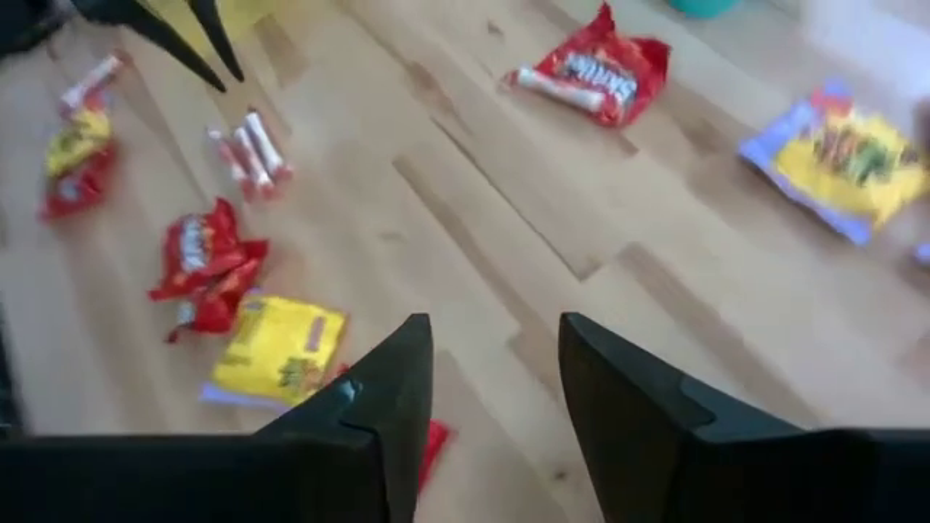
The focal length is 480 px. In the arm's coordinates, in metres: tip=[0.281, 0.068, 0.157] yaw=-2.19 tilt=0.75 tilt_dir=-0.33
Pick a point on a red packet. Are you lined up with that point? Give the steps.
Red packet: at (201, 247)
Where the gripper would land, going straight down: (562, 395)
Error right in the picture ≈ -0.239 m
Error up in the picture ≈ 0.102 m
Picture right, in the arm's axes = (cos(yaw), sin(yaw)) = (cos(-2.19), sin(-2.19)) = (-0.580, -0.814)
Picture up, in the arm's axes = (-sin(yaw), cos(yaw)) = (0.814, -0.580)
Move = error right × picture right + error up × picture up = -0.239 × (-0.580, -0.814) + 0.102 × (0.814, -0.580) = (0.222, 0.135) m
New position = tip + move = (0.281, 0.068) + (0.222, 0.135) = (0.503, 0.203) m
Distance to move = √(0.222² + 0.135²) = 0.260 m
Lined up (within 0.02 m)? 0.260 ≥ 0.02, so no
